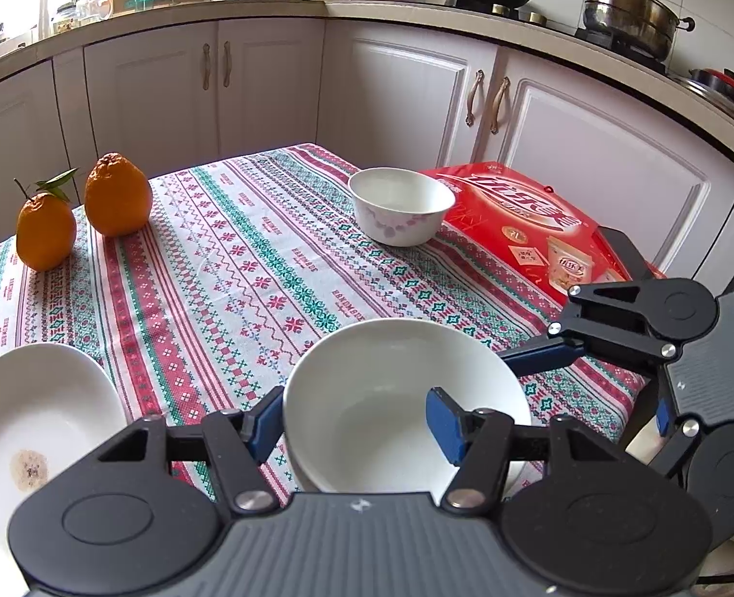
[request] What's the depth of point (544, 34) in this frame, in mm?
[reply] about 492 mm
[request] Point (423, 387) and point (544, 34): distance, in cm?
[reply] about 71.4 cm
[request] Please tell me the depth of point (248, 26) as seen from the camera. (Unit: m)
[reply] about 0.781 m
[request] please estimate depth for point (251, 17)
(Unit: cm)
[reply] about 75.9 cm
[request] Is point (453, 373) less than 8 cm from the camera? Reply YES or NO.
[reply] NO
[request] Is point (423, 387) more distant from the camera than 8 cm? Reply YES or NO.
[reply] YES
